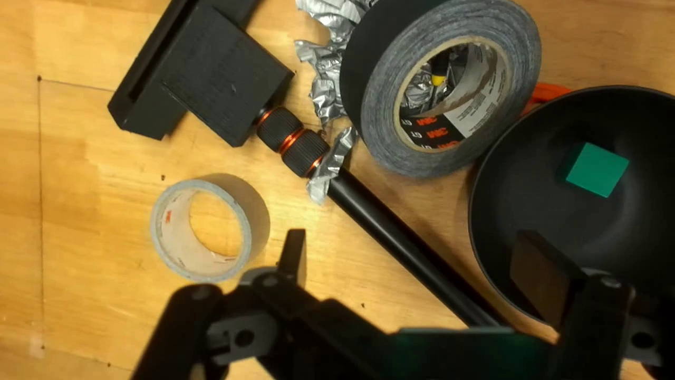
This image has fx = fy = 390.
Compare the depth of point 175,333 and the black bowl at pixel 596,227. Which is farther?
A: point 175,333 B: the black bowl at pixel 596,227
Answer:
B
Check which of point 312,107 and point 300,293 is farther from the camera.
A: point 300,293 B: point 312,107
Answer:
B
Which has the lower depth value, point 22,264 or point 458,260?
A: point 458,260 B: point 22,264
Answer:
A
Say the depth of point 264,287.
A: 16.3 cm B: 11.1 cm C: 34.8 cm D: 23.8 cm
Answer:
B
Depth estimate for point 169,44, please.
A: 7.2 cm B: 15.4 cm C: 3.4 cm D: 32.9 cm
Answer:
D
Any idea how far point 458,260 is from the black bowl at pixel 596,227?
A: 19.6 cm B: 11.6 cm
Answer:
B
